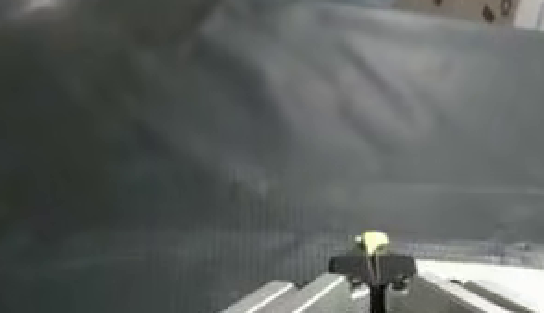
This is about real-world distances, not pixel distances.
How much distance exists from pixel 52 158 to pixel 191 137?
0.056 m

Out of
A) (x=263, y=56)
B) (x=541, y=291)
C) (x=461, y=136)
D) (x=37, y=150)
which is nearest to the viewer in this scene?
(x=541, y=291)

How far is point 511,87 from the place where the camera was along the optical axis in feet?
1.077

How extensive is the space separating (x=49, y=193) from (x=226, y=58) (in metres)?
0.119

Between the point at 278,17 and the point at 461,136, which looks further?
the point at 278,17

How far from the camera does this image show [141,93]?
29.3 cm

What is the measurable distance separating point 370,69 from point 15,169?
0.179m

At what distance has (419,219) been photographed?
24.9 cm

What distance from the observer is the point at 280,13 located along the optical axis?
1.179ft

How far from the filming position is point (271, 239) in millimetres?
236

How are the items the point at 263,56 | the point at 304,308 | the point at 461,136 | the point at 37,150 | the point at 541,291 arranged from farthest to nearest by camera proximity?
the point at 263,56
the point at 461,136
the point at 37,150
the point at 541,291
the point at 304,308

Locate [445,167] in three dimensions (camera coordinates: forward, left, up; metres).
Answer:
(0.275, -0.080, -0.005)

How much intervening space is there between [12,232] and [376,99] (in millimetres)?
175

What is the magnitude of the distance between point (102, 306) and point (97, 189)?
5.3 cm

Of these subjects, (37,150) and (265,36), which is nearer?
(37,150)

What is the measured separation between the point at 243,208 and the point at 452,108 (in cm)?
13.0

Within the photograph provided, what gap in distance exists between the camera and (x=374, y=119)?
0.970 feet

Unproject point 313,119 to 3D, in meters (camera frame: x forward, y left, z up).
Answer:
(0.291, -0.021, 0.018)

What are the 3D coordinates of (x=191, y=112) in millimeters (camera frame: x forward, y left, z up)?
(287, 36, 21)

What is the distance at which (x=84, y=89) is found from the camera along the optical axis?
29.2 centimetres

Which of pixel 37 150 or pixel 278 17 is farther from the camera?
pixel 278 17

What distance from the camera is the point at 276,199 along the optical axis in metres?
0.252

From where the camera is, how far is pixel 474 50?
1.157 feet
